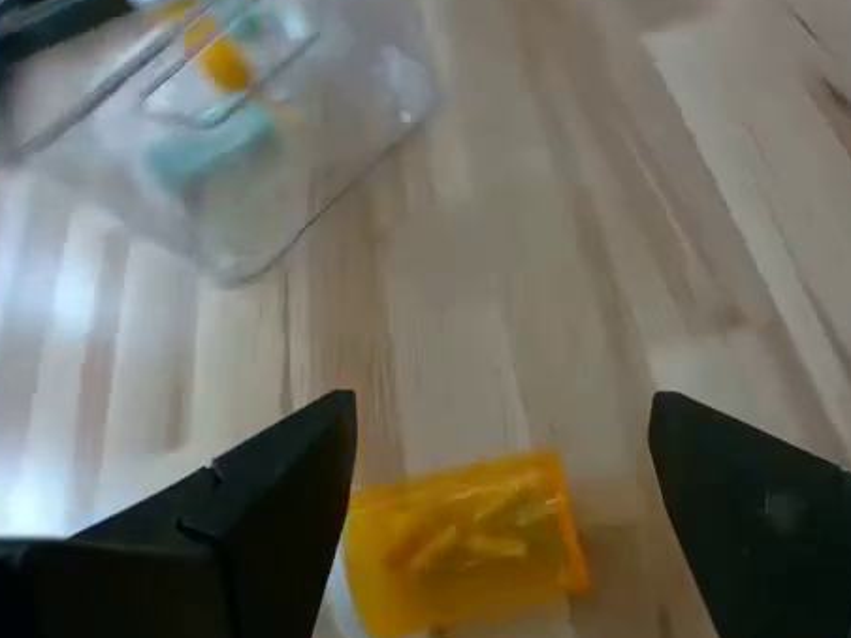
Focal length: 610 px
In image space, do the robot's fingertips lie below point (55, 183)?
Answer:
yes
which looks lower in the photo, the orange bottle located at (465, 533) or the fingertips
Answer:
the orange bottle located at (465, 533)
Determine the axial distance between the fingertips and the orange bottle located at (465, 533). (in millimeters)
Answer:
50 mm
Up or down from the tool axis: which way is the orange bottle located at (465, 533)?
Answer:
down
